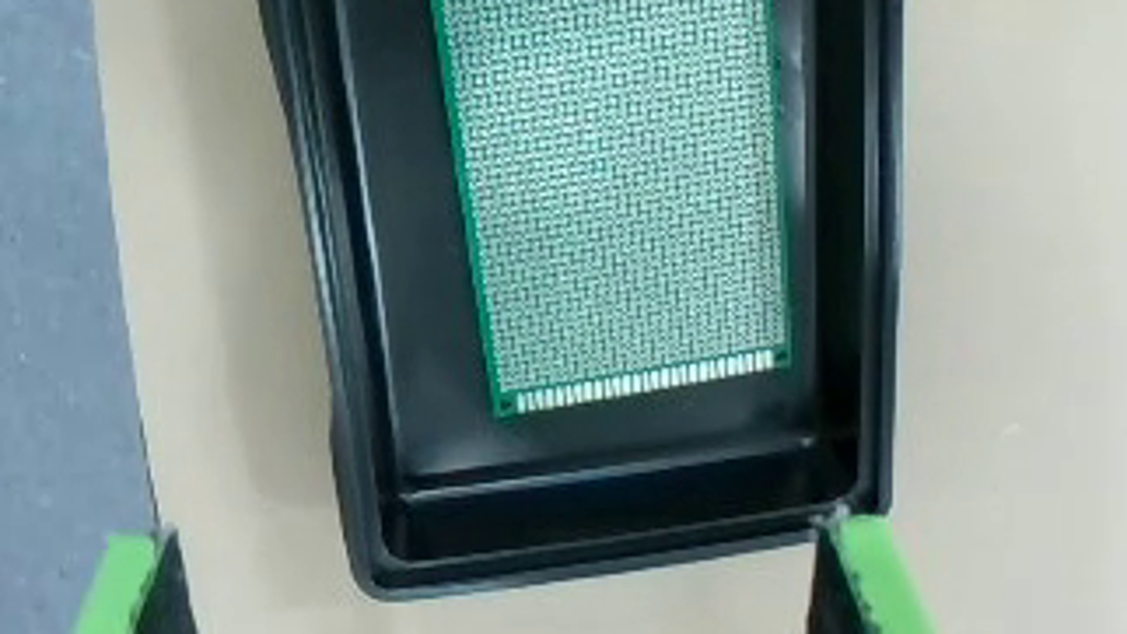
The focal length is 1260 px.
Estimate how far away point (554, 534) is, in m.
0.306
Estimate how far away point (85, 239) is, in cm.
120.2
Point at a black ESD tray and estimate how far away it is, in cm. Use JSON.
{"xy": [456, 499], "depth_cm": 31.9}
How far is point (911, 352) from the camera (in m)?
0.330
